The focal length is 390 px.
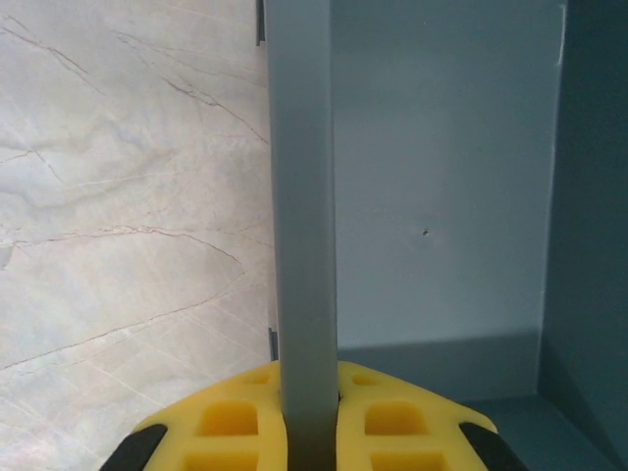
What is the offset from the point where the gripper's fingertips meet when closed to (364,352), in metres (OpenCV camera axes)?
(0.026, 0.021, 0.093)

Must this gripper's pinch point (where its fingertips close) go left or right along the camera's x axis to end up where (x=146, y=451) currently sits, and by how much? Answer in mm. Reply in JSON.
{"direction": "left", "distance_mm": 24}

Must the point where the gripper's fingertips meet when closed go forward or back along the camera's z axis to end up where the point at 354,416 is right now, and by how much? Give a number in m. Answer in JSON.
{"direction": "back", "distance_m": 0.028}

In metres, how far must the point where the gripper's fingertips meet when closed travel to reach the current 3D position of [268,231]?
0.09

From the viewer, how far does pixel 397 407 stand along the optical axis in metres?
0.07

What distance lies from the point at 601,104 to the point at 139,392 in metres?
0.24

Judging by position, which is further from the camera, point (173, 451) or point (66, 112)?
point (66, 112)

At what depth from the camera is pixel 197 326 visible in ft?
0.59

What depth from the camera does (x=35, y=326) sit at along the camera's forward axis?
170 millimetres

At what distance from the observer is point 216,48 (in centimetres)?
16.1

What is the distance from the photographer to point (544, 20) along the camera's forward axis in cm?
17.0

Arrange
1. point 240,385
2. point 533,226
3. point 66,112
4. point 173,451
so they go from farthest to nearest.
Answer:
point 533,226 > point 66,112 > point 240,385 > point 173,451

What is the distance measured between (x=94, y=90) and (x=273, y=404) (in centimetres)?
15.2

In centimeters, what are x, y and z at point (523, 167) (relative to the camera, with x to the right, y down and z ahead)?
(10.2, -3.3, 18.1)

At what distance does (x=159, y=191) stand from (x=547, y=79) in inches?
7.19

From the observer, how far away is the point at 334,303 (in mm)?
63

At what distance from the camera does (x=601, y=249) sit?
156mm

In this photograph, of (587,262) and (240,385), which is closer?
(240,385)

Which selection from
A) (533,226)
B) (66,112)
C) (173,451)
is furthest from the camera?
(533,226)

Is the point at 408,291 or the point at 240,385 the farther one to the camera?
the point at 408,291

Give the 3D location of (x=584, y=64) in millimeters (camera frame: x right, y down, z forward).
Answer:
(117, -73, 161)

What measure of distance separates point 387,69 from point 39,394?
0.711ft

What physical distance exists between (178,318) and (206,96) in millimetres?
100

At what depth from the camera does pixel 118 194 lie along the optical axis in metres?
0.17

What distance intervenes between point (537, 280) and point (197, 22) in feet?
0.64

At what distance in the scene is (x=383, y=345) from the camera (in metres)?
0.19

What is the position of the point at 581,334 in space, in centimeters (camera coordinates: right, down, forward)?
(12.0, 4.3, 16.7)
